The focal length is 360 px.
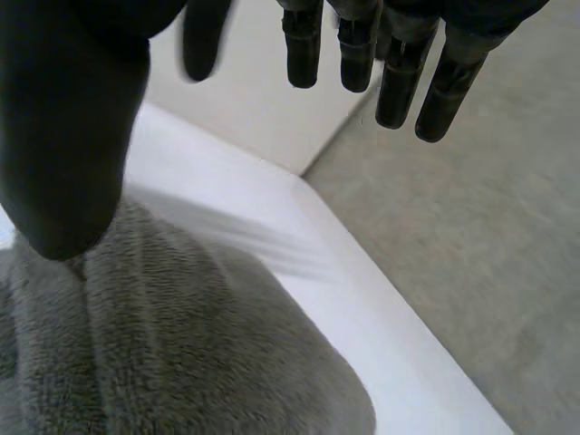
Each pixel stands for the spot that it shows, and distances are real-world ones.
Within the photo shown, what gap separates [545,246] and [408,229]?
231mm

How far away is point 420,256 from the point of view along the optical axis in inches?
27.13

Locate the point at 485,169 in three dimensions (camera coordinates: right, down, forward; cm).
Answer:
(36.1, -8.3, 64.5)

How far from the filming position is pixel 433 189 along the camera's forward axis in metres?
0.705

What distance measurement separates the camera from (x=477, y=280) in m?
0.610

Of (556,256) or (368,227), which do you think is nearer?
(556,256)

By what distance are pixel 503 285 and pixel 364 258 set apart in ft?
0.820

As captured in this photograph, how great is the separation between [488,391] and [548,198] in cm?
32.2

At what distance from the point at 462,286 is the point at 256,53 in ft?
1.896

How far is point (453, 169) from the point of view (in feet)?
2.254

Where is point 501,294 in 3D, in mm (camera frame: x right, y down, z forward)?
(351, 132, 579)

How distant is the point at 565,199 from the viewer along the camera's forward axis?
1.807ft

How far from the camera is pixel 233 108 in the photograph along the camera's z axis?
75.5cm

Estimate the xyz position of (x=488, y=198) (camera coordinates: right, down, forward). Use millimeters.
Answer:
(359, -29, 630)

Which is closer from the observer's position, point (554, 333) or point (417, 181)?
point (554, 333)

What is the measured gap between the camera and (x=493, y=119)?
25.83 inches

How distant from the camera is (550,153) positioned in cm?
58.0

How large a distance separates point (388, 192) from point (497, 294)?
11.44 inches

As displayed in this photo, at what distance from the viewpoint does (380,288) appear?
650 mm

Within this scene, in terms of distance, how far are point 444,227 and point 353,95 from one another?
0.384 m
